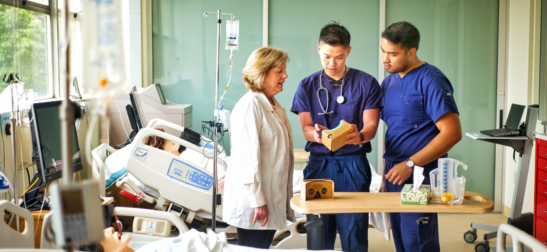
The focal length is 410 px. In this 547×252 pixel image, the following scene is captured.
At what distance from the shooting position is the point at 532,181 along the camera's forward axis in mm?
3631

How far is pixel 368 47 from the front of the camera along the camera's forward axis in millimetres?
4387

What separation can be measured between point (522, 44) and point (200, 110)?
3.26 m

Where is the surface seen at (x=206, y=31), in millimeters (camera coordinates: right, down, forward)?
(-708, -1003, 4363)

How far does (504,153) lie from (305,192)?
342 centimetres

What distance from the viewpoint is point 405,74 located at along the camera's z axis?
209 centimetres

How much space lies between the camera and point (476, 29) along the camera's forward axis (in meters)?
4.30

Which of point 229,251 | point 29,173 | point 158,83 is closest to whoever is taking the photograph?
point 229,251

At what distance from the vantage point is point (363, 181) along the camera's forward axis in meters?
2.08

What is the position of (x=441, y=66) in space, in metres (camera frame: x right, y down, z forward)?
(1.79, -0.63, 4.39)

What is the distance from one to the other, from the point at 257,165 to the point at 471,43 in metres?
3.47

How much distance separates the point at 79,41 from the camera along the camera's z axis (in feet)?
9.84

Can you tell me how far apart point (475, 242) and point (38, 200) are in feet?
10.5

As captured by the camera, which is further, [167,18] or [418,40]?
[167,18]

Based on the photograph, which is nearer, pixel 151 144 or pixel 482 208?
pixel 482 208

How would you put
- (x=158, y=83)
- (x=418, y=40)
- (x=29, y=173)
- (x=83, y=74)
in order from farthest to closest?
(x=158, y=83), (x=29, y=173), (x=418, y=40), (x=83, y=74)

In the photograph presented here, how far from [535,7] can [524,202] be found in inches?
69.3

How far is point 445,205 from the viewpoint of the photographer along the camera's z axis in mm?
1703

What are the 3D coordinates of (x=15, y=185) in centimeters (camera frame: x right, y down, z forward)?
(-114, 27, 183)

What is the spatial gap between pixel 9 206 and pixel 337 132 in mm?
1369

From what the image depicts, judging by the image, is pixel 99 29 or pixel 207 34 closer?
pixel 99 29

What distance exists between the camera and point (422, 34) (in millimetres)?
4359

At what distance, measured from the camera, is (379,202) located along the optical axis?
1.75m
